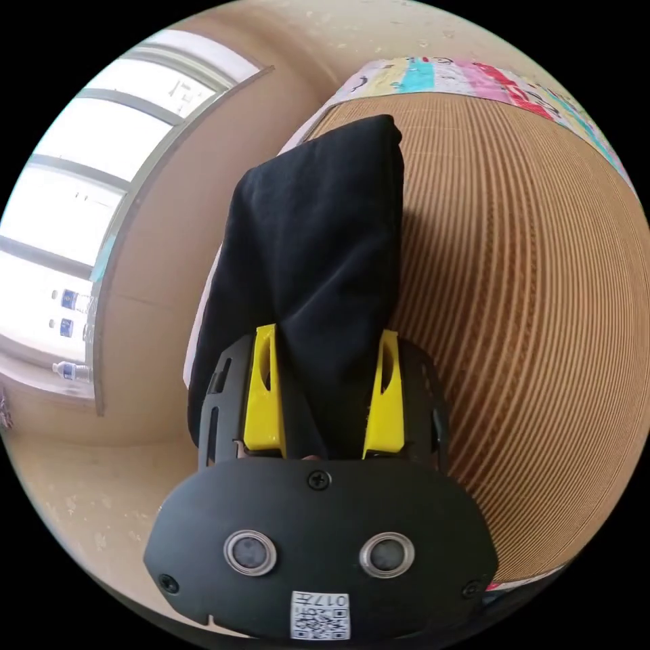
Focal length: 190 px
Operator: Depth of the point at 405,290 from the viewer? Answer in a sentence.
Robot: Along the camera's viewing axis, the point at 405,290 is 176 mm out.
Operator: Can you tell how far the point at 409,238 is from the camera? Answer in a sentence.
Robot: The depth of the point at 409,238 is 182 mm.
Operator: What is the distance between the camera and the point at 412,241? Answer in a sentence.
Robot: From the lens, the point at 412,241 is about 180 mm away.
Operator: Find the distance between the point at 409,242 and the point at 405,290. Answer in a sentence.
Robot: The point at 409,242 and the point at 405,290 are 57 mm apart.
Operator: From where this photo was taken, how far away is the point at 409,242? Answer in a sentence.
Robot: The point at 409,242 has a depth from the camera of 181 mm.
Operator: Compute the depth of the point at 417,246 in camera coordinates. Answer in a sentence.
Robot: Measured from the camera, the point at 417,246 is 175 mm away.
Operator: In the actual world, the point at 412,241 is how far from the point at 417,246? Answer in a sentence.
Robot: A straight line from the point at 412,241 to the point at 417,246 would be 10 mm long.
